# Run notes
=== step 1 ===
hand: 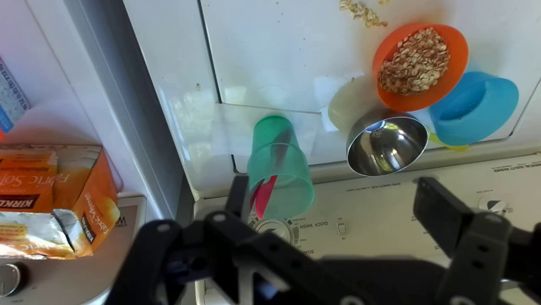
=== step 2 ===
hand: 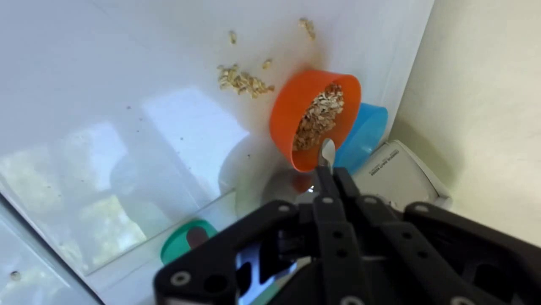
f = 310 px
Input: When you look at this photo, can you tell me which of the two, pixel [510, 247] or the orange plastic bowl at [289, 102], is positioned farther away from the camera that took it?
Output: orange plastic bowl at [289, 102]
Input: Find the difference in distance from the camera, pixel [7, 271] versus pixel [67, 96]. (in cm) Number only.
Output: 3.7
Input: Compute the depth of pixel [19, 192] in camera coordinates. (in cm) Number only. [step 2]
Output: 20.4
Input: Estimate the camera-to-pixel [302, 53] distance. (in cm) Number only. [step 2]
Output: 32.3
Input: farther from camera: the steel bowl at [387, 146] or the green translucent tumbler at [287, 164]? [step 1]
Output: steel bowl
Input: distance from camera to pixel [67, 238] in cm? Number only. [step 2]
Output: 24.7
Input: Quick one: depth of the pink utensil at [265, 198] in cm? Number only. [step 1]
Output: 41.6
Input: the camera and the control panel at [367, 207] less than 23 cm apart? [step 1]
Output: No
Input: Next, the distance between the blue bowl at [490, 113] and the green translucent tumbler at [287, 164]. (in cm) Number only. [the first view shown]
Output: 34.4
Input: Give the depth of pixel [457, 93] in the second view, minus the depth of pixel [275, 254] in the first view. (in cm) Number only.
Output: 50.9
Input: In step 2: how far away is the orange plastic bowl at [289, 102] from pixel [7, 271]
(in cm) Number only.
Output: 26.7
